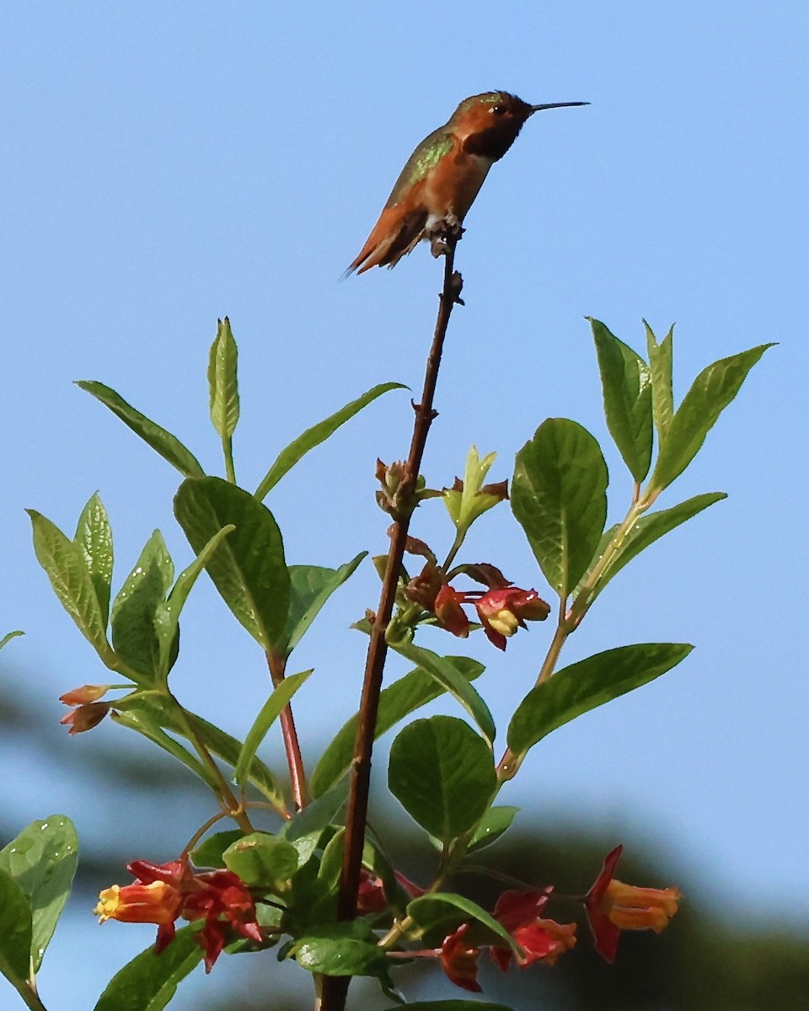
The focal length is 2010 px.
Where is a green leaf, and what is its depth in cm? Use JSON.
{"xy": [588, 688], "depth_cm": 52.4}
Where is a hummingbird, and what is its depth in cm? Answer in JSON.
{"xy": [445, 176], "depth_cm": 61.4}
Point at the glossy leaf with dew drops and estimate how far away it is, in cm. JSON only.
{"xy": [561, 499], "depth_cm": 54.4}
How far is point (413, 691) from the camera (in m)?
0.562
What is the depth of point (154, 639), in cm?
54.0
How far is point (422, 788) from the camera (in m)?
0.515
